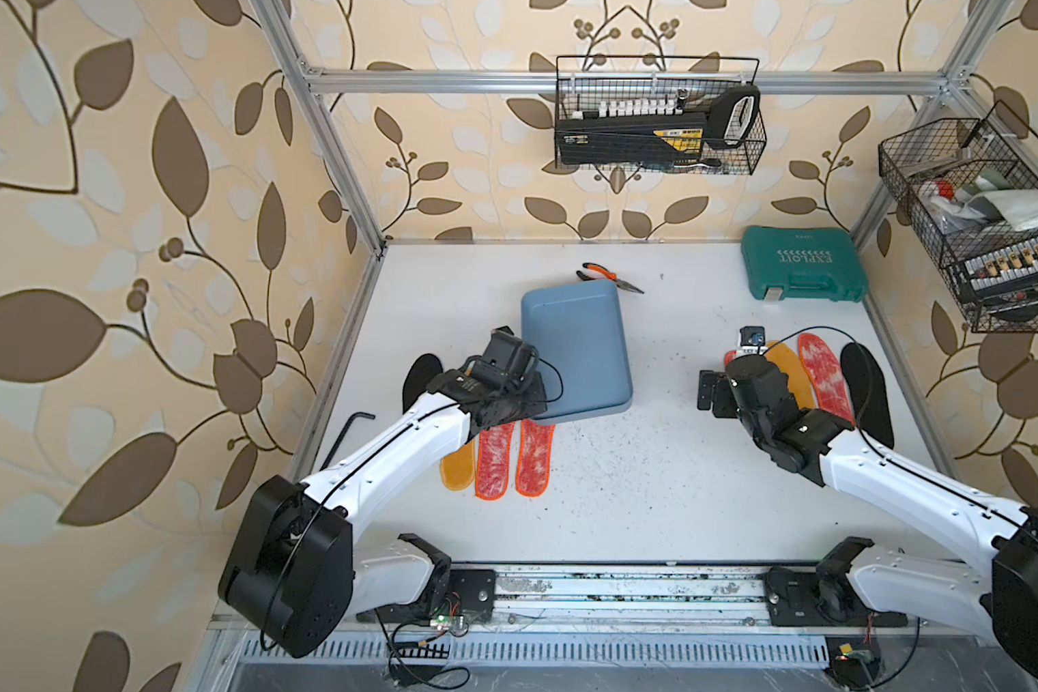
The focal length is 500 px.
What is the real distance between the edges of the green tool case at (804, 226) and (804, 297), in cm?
17.8
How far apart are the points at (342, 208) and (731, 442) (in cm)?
96.1
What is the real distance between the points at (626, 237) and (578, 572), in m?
0.761
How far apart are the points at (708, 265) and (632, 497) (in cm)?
56.5
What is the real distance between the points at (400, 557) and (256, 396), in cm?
44.1
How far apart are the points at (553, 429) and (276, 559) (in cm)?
52.6
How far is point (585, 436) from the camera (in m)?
0.921
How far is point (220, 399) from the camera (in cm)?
75.5
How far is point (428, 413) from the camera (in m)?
0.554
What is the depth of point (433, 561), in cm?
64.4
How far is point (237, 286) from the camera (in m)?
0.791
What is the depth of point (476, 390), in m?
0.612
